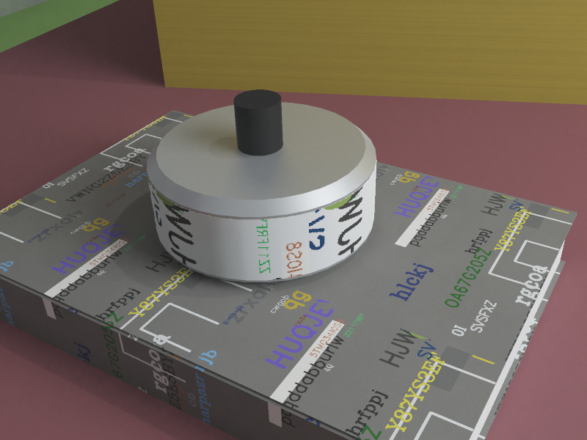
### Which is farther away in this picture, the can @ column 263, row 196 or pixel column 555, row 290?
pixel column 555, row 290

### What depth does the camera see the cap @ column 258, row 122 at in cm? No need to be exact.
24

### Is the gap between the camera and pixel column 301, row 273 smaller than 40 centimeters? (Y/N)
Y

